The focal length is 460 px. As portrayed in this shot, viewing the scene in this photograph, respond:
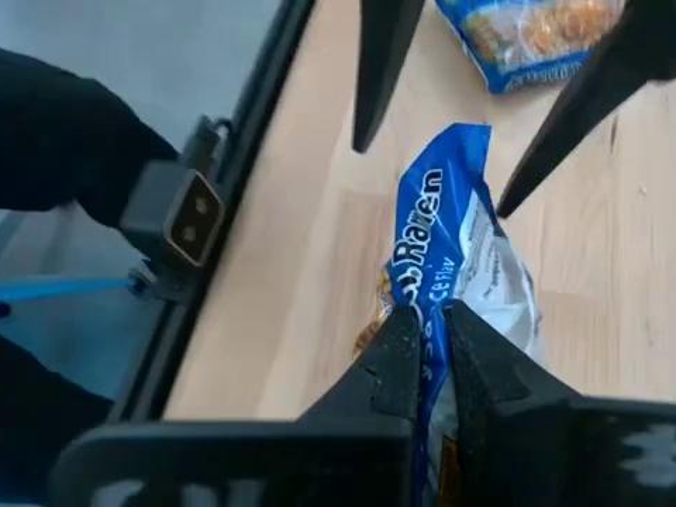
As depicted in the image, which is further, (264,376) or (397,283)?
(264,376)

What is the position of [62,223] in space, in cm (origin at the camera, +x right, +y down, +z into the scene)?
(-67.5, -7.5, 118.6)

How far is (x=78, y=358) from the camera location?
3.440 feet

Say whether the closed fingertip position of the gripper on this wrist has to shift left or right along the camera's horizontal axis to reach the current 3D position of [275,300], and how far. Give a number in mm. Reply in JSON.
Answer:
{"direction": "left", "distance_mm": 54}

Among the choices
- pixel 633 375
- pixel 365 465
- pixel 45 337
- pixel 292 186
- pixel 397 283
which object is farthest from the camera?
pixel 45 337

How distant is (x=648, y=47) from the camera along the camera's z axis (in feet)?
0.38

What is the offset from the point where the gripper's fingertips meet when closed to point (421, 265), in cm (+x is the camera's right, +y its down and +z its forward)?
(0.0, -1.6, 0.1)

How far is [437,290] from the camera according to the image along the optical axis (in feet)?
0.34

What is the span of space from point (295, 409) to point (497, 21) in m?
0.27

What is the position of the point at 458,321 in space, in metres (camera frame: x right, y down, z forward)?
(0.024, 0.014, 0.091)

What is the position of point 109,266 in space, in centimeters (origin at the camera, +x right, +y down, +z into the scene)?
(-53.5, 3.1, 112.6)

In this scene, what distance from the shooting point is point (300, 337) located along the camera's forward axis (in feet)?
0.81

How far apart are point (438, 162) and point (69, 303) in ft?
3.87

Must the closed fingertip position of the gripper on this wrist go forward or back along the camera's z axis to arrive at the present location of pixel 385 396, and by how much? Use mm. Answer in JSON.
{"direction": "back", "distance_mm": 44}

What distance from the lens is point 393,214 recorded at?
0.28 metres

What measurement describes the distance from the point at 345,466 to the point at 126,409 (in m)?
0.23

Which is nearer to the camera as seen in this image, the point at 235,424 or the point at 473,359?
the point at 235,424

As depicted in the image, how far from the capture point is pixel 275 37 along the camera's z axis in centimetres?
33.8

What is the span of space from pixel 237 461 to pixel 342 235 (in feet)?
0.78

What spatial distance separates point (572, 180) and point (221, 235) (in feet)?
0.71

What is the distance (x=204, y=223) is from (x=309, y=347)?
8.8cm

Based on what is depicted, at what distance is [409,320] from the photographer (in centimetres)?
9.4

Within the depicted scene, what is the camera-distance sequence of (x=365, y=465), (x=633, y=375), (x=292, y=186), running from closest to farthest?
(x=365, y=465) → (x=633, y=375) → (x=292, y=186)

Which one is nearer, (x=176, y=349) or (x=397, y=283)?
(x=397, y=283)

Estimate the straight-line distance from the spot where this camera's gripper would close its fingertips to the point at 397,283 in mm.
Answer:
13

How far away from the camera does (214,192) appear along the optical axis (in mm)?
263

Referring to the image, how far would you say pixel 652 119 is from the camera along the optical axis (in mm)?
290
